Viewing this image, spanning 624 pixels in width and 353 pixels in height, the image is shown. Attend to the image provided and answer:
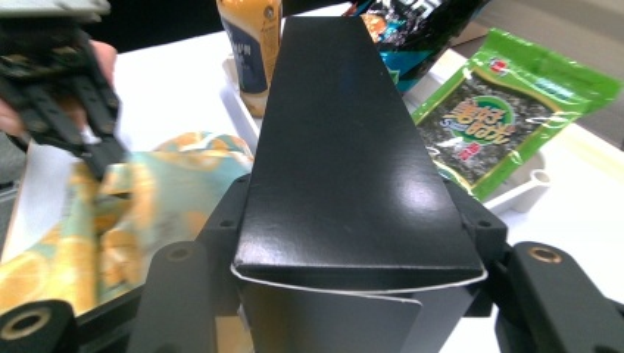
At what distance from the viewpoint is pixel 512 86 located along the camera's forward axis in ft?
0.905

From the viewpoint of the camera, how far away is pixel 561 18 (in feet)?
3.970

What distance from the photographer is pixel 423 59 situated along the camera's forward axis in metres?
0.315

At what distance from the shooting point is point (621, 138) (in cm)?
122.4

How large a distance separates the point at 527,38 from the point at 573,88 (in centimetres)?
140.0

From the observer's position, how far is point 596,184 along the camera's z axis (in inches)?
11.32

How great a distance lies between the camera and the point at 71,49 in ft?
0.766

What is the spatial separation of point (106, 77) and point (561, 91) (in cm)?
36.1

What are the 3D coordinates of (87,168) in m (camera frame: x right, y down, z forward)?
(-0.168, -0.006, 0.238)

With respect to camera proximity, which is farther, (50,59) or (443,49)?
(443,49)

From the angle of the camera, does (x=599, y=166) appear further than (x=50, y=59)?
Yes

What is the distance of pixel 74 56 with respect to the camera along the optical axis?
0.760 feet

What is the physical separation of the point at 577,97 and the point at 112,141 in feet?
1.152

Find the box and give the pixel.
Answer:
[339, 147]

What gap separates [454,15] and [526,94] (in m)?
0.099

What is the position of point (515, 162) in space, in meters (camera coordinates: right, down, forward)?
(0.161, -0.011, 0.250)

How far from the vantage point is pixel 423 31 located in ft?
0.988

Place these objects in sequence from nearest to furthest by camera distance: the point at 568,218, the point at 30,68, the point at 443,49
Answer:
the point at 30,68
the point at 568,218
the point at 443,49
